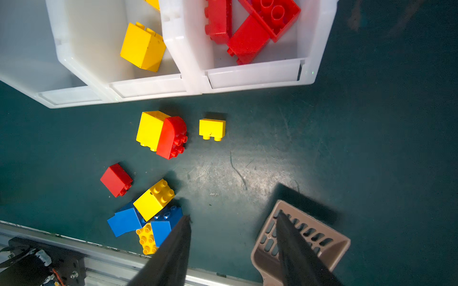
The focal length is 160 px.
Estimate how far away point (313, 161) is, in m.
0.20
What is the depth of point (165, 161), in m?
0.24
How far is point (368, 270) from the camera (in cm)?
20.6
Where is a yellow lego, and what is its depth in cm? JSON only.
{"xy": [143, 46], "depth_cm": 18.8}
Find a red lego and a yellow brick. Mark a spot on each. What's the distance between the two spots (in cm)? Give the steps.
Red lego: pixel (115, 179), depth: about 25.1 cm
Yellow brick: pixel (150, 204), depth: about 22.3 cm
Difference across the image: about 7.3 cm
Depth difference = 25.1 - 22.3 = 2.8 cm
Total distance = sqrt(difference across the image^2 + depth difference^2) = sqrt(7.3^2 + 2.8^2) = 7.8 cm
